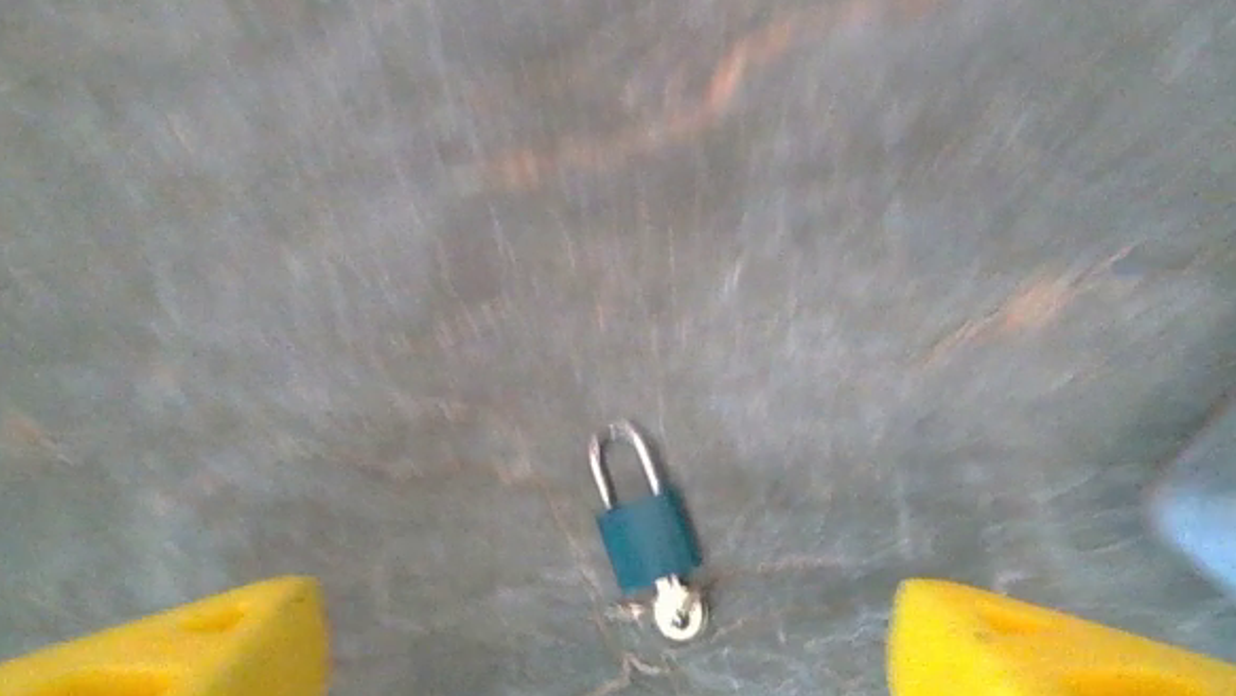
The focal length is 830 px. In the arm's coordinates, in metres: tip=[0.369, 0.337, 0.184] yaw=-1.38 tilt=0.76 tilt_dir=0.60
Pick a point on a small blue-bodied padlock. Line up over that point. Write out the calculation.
Small blue-bodied padlock: pixel (645, 531)
Going straight down, the gripper lands at: (803, 548)
Error right in the image ≈ -0.043 m
Error up in the image ≈ 0.004 m
Image right, in the arm's axes = (cos(yaw), sin(yaw)) = (cos(-1.38), sin(-1.38)) = (0.190, -0.982)
Image up, in the arm's axes = (-sin(yaw), cos(yaw)) = (0.982, 0.190)
Move = error right × image right + error up × image up = -0.043 × (0.190, -0.982) + 0.004 × (0.982, 0.190) = (-0.004, 0.043) m
New position = tip + move = (0.369, 0.337) + (-0.004, 0.043) = (0.365, 0.380) m
Distance to move = √((-0.004)² + 0.043²) = 0.043 m
Lined up to begin with (within 0.02 m)? 0.043 ≥ 0.02, so no
